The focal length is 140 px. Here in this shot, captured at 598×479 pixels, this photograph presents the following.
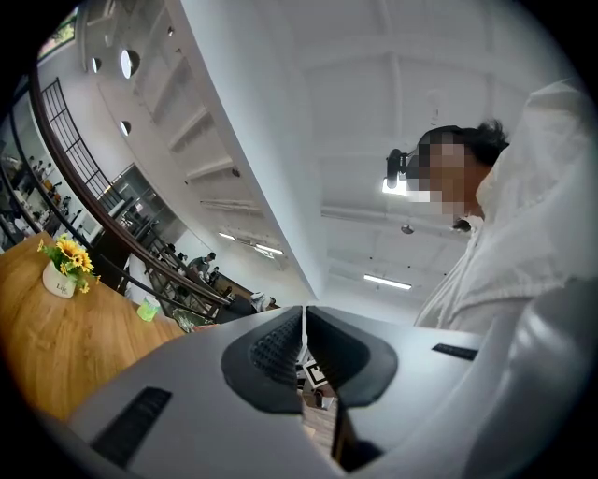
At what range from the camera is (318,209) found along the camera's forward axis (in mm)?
3029

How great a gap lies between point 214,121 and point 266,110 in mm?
611

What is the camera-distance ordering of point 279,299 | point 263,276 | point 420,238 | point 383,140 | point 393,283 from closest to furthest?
point 383,140
point 420,238
point 393,283
point 279,299
point 263,276

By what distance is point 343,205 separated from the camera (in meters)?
2.978

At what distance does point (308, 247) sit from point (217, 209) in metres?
4.763

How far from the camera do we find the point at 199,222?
5.866 meters

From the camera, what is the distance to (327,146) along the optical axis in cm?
218.9

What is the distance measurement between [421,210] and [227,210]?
6056 mm

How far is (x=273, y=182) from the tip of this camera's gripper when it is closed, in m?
1.731

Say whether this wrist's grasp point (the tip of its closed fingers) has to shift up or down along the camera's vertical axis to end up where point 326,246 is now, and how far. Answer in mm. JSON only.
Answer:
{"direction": "down", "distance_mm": 189}

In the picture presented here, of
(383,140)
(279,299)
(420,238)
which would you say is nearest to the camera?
(383,140)

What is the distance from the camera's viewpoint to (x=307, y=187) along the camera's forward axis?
2430 millimetres

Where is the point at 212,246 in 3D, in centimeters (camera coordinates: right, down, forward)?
(-458.4, 42.5, 661.9)

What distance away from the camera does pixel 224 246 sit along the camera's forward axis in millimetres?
7068

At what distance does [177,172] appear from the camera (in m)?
4.446

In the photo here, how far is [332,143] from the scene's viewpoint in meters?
2.119

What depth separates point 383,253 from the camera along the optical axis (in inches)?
131.04

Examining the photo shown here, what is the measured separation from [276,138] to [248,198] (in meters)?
3.041

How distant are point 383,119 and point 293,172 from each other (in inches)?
61.69

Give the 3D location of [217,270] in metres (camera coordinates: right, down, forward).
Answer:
(-3.891, 1.514, 5.916)

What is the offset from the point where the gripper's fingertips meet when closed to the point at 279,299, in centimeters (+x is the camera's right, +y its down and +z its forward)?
(-78.4, 221.5, 480.9)

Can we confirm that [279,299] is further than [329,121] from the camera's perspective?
Yes

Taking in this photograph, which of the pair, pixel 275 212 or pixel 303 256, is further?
pixel 303 256

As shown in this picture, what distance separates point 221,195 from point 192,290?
4.631 meters

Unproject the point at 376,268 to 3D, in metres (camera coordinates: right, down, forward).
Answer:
(2.251, 0.919, 3.887)

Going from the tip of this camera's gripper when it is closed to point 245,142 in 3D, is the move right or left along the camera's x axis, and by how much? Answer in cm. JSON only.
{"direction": "left", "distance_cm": 54.3}

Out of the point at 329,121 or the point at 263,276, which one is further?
the point at 263,276
